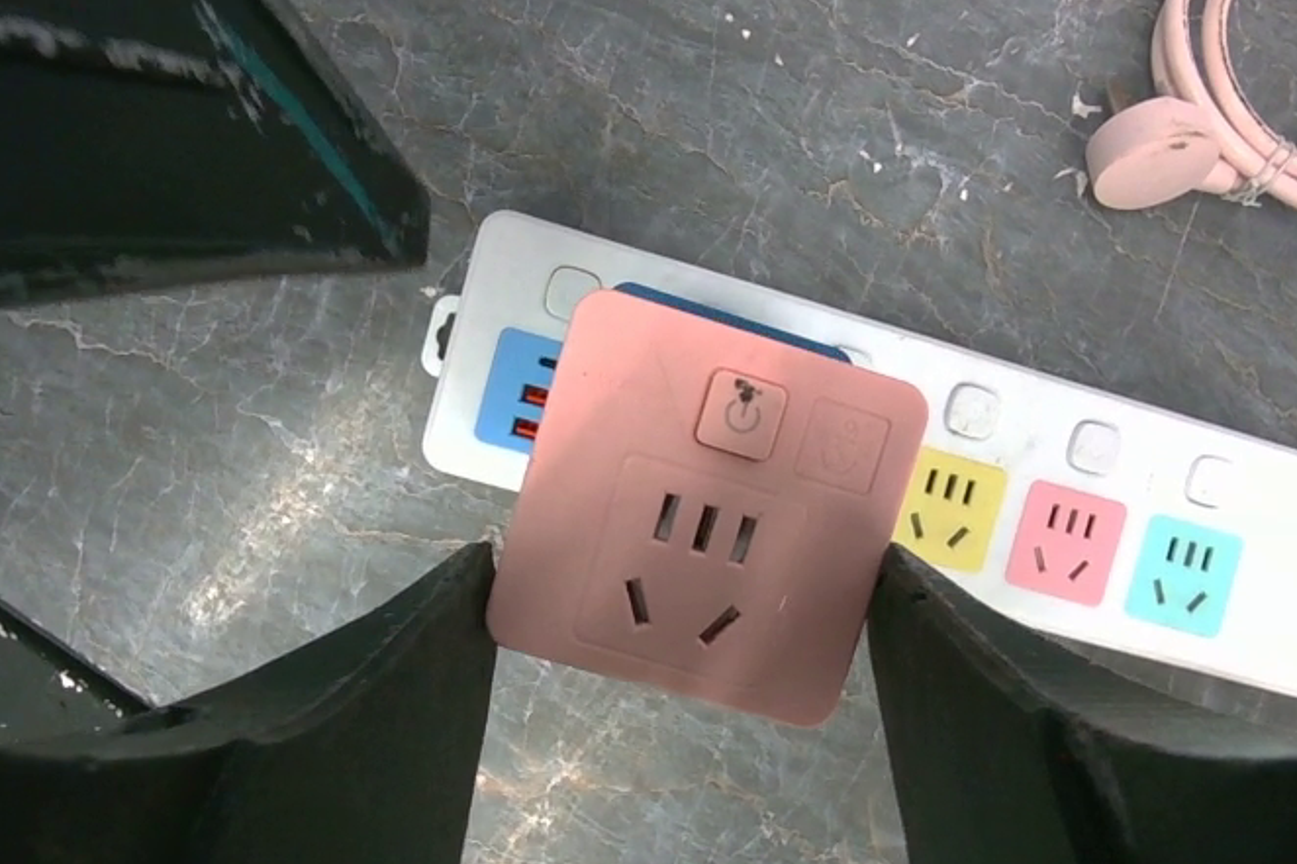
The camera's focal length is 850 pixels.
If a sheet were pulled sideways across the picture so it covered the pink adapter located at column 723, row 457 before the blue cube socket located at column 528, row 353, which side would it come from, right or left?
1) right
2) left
1

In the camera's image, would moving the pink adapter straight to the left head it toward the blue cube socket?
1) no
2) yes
2

